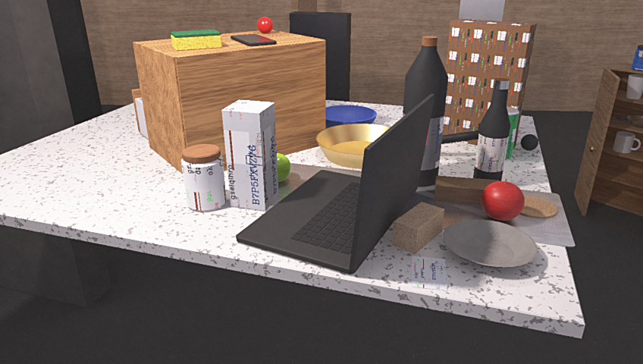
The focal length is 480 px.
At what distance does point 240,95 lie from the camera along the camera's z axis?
1.099 m

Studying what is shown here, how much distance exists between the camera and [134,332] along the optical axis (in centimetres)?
163.8

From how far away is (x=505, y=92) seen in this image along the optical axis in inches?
38.05

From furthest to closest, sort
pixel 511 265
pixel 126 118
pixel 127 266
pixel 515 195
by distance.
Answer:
pixel 127 266
pixel 126 118
pixel 515 195
pixel 511 265

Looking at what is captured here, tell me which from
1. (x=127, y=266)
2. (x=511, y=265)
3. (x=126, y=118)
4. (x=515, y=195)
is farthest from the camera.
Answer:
(x=127, y=266)

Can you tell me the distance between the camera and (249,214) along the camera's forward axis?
94.1 cm

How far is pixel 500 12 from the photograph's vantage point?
2346 mm

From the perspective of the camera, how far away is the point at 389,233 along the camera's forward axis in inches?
34.36

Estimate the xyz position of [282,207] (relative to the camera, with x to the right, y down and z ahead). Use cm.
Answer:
(-7.6, 5.0, 93.9)

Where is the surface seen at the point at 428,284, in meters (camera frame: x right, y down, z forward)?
(0.164, 0.157, 0.733)

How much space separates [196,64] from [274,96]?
21.4cm

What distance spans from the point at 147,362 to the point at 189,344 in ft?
0.453

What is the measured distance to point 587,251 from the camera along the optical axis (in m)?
2.086

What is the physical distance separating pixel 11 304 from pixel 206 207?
130.4 cm

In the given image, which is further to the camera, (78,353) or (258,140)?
(78,353)

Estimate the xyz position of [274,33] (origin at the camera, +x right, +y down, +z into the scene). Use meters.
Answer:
(-0.129, -0.403, 1.306)

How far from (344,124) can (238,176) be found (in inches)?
18.34

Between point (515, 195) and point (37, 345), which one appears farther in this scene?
point (37, 345)

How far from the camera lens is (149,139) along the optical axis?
1.269 m

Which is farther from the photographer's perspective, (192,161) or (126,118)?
(126,118)

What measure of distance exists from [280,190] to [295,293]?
892 mm

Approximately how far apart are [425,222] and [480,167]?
29.4 cm

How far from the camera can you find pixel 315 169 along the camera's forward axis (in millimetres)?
1142
